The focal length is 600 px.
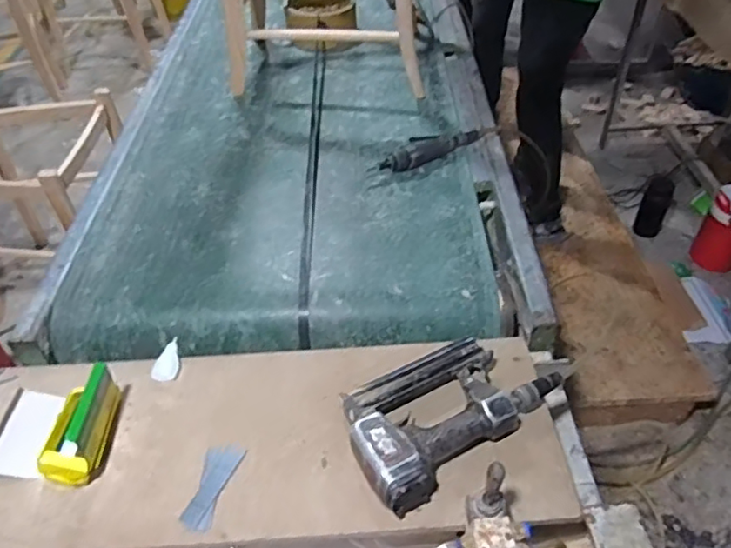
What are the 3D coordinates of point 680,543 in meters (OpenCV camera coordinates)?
(0.763, 0.652, 1.433)

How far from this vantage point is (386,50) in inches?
72.31

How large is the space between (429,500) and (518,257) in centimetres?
59.0

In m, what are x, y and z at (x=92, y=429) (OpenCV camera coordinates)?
(-0.326, 0.186, 0.718)

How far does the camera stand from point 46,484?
0.722 metres

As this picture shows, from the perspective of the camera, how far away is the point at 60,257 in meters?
1.188

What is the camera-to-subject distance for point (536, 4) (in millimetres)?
1709

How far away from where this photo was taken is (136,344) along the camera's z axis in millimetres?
1072

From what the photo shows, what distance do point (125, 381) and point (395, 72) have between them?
1206mm

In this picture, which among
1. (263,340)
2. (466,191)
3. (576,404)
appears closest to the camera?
(263,340)

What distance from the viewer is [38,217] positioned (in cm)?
217.0

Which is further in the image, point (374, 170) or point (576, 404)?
point (576, 404)

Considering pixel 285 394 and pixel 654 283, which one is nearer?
pixel 285 394

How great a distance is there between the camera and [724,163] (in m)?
2.375

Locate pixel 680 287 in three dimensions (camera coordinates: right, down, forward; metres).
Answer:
(1.056, 0.045, 1.974)

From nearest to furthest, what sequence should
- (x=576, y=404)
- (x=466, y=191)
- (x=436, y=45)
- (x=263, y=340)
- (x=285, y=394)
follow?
1. (x=285, y=394)
2. (x=263, y=340)
3. (x=466, y=191)
4. (x=576, y=404)
5. (x=436, y=45)

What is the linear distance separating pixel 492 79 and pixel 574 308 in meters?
1.162

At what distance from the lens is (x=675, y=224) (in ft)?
7.350

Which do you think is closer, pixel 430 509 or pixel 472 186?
pixel 430 509

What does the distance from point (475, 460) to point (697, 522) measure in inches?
41.86

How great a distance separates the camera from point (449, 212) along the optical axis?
124.6cm

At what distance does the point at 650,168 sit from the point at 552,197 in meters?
0.836

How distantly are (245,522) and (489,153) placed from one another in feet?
3.315
